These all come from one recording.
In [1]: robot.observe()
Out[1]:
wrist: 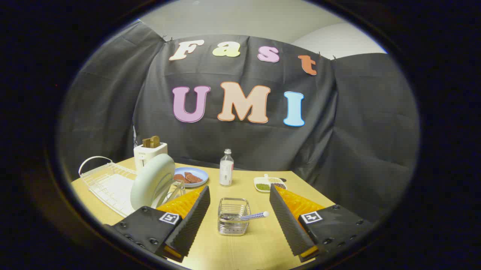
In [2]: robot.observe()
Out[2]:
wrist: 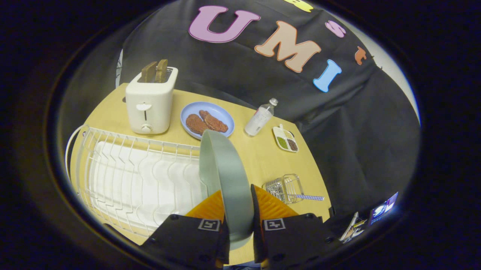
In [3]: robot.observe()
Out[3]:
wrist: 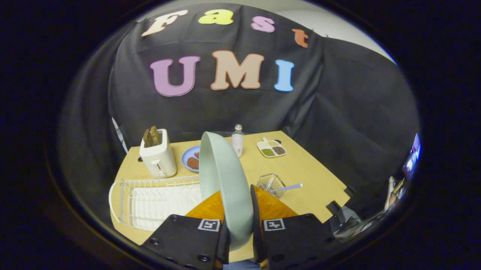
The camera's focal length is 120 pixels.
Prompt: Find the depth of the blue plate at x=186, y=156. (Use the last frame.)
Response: 0.586 m

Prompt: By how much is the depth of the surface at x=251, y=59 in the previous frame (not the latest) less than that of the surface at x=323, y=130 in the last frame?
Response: 0.441 m

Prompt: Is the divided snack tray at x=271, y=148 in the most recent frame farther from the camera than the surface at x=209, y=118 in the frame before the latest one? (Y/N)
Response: Y

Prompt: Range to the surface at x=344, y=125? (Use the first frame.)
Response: 0.727 m

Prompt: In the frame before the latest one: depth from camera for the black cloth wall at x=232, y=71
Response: 0.580 m

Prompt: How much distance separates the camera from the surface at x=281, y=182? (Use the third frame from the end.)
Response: 0.561 m

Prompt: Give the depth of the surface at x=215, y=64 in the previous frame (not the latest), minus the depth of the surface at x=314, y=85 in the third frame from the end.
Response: -0.299 m

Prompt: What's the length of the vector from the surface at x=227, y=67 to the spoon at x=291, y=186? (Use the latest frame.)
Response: 0.806 m

